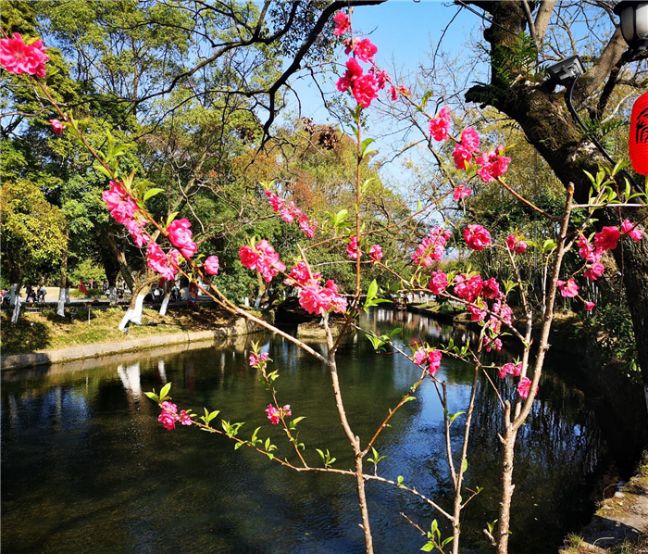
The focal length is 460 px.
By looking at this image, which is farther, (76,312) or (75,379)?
(76,312)

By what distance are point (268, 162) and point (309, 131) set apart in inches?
483

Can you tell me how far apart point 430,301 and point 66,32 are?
27.2m

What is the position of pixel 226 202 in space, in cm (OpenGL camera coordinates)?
(-332, 254, -1575)

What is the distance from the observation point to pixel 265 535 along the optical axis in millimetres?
4637

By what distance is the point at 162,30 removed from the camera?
40.8 feet

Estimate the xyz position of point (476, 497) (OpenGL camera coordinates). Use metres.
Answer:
(1.78, -2.56, -5.39)

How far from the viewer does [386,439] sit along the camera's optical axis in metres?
7.25

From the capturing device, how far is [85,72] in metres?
14.0

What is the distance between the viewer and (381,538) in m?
4.58

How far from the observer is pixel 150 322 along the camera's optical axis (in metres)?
17.0

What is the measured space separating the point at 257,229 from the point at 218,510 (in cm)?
1237

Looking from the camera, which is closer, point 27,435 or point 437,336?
point 27,435

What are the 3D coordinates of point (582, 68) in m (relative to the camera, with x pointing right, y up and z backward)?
(1.48, 1.19, -2.64)

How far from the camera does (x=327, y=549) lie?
4.39 metres

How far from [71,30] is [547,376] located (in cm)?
1598

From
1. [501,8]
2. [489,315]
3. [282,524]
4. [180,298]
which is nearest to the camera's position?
[489,315]

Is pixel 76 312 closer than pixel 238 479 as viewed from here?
No

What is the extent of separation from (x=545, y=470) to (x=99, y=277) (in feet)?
118

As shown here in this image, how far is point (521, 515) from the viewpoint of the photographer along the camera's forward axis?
5.05 metres

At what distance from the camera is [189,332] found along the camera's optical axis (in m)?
17.5

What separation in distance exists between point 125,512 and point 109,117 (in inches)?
413

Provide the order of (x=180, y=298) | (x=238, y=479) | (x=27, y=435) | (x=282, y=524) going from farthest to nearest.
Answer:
1. (x=180, y=298)
2. (x=27, y=435)
3. (x=238, y=479)
4. (x=282, y=524)
